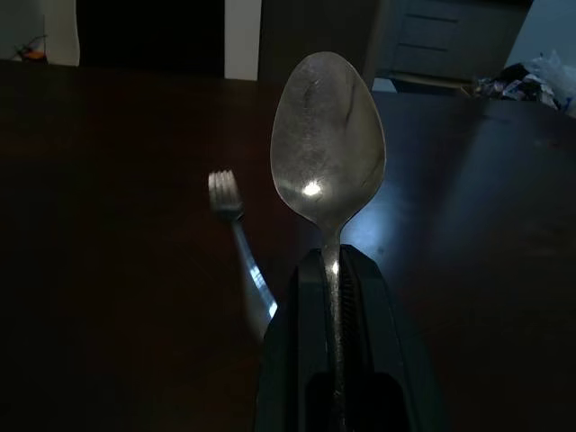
From the camera, how far is the spoon at (328, 144)? Answer in a sentence. The spoon at (328, 144) has a depth from the camera of 0.133 m.
From the camera, how far is the surface at (311, 359)? Answer in a sentence. The surface at (311, 359) has a depth from the camera of 0.068 m.
From the camera, how far is the surface at (406, 329)? Answer in a sentence. The surface at (406, 329) has a depth from the camera of 0.077 m.
From the camera, how far is the surface at (343, 115)? Answer in a sentence. The surface at (343, 115) has a depth from the camera of 0.134 m.
From the camera, how far is the surface at (413, 220)? Answer in a sentence. The surface at (413, 220) has a depth from the camera of 0.275 m.
From the camera, how far is the surface at (355, 187)? Answer in a sentence. The surface at (355, 187) has a depth from the camera of 0.131 m.
Does the surface at (302, 356) or the surface at (62, 163) sit farther from the camera? Answer in a sentence. Of the surface at (302, 356) and the surface at (62, 163), the camera is farther from the surface at (62, 163).
